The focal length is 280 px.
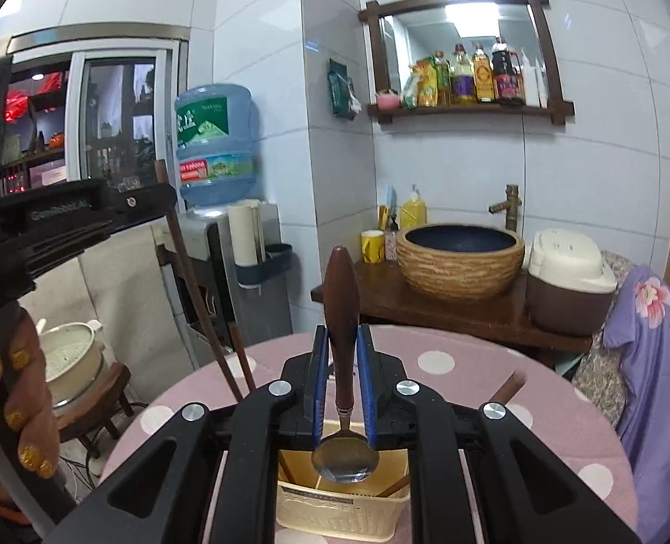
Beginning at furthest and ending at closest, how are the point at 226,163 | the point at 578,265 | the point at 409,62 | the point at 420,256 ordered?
1. the point at 409,62
2. the point at 226,163
3. the point at 420,256
4. the point at 578,265

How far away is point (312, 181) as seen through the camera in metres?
0.80

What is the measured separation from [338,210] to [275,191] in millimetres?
219

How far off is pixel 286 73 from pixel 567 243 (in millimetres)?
900

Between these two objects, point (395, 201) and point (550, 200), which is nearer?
point (550, 200)

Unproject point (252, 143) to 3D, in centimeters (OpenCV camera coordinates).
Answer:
(-28.6, -43.9, 87.9)

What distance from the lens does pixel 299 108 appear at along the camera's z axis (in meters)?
0.73

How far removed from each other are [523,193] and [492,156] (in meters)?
0.17

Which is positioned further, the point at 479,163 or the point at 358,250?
the point at 358,250

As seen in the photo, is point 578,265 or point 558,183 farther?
point 558,183

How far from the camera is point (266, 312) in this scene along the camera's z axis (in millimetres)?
940

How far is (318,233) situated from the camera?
2.828 feet

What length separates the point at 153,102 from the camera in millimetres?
789

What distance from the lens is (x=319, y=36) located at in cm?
68.7

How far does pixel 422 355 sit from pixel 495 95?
0.81m

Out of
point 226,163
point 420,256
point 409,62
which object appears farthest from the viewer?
point 409,62

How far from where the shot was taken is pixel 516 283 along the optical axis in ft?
2.41

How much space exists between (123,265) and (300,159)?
0.70 m

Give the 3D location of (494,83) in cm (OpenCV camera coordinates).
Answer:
(50.3, -59.5, 64.7)

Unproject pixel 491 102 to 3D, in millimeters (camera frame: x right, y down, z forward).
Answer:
(499, -537, 685)

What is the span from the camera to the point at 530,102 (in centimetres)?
60.8

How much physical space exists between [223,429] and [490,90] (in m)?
1.01

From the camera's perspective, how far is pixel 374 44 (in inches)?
33.55
